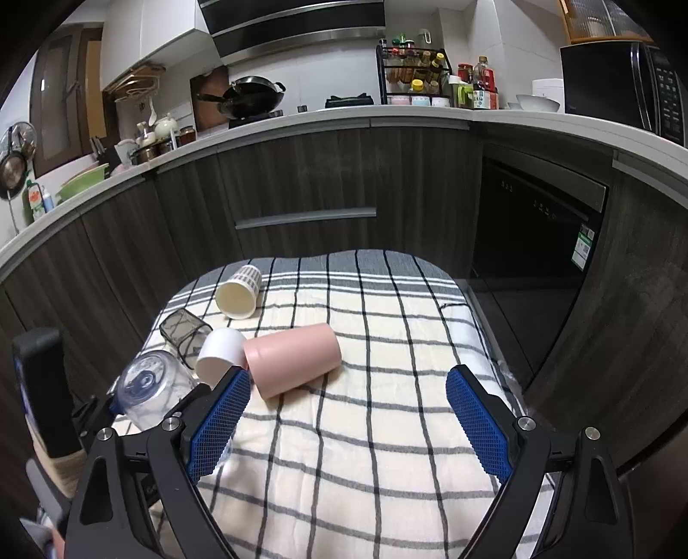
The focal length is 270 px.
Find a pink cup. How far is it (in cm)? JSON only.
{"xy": [285, 360], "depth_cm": 28.0}
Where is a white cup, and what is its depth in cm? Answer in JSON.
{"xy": [237, 296], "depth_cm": 41.5}
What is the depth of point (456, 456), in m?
0.22
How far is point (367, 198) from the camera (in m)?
0.95
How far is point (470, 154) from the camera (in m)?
0.80
